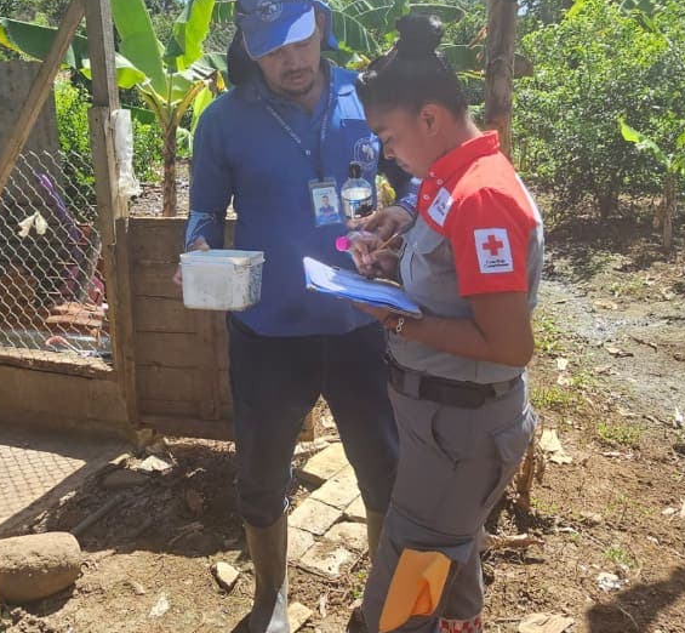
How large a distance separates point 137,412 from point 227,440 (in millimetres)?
530

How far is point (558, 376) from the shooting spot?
16.1ft

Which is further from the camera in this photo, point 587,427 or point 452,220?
point 587,427

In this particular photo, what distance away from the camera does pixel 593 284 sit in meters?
7.09

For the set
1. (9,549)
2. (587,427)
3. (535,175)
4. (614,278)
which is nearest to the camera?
(9,549)

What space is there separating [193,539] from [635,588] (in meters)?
1.93

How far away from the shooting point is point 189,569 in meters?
2.99

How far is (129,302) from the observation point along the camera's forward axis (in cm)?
358

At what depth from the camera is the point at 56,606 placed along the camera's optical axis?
2797 millimetres

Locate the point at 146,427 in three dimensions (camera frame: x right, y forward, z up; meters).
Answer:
(-1.08, 3.79, -0.61)

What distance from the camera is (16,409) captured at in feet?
14.1

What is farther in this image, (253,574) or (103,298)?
(103,298)

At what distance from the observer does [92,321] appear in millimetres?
4970

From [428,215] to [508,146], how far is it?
1273mm

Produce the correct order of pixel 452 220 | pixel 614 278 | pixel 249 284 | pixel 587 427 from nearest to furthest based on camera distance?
pixel 452 220 → pixel 249 284 → pixel 587 427 → pixel 614 278

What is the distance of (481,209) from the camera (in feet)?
4.68

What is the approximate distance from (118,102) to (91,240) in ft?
9.42

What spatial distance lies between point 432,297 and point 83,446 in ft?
10.5

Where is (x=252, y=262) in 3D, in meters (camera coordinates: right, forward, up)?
(-0.28, 2.10, 0.17)

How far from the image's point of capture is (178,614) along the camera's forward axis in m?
2.73

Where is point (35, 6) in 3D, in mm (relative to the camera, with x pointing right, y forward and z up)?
(-11609, 25874, 11730)

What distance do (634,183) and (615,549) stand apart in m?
6.83

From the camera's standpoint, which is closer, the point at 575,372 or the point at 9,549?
the point at 9,549
